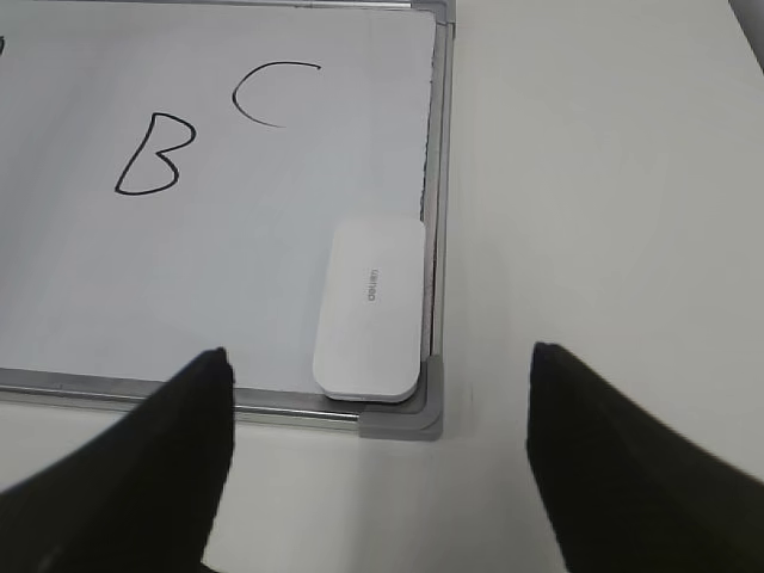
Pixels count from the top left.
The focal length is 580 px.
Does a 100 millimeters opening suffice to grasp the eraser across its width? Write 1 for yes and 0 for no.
1
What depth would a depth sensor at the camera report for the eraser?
360 millimeters
